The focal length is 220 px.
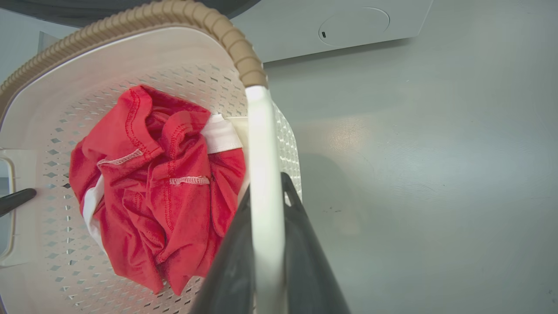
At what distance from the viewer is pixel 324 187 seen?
30.3 centimetres

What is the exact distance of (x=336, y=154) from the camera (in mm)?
301
